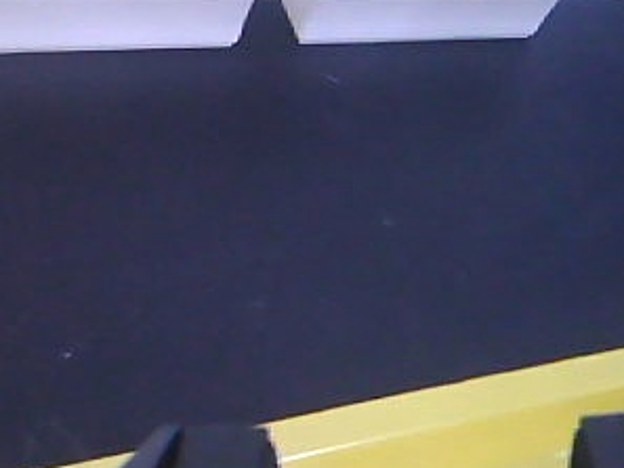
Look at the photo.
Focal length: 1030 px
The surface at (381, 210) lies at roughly 424 millimetres from the camera.
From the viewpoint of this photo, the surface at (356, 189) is 428 millimetres away.
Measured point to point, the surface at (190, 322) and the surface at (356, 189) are 97 millimetres apart.
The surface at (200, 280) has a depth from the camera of 383 millimetres.
